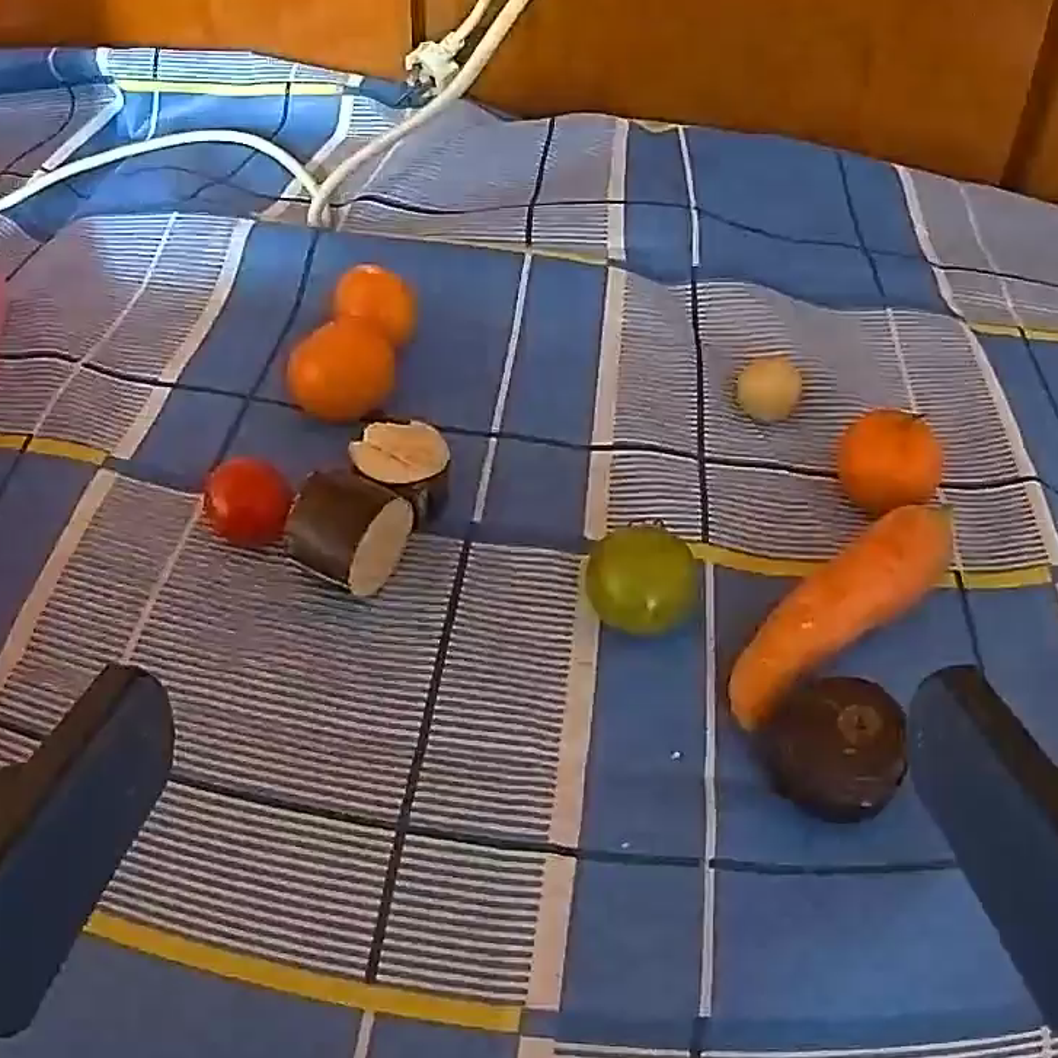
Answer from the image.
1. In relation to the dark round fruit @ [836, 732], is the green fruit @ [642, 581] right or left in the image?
left
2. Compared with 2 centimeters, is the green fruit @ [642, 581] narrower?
nope
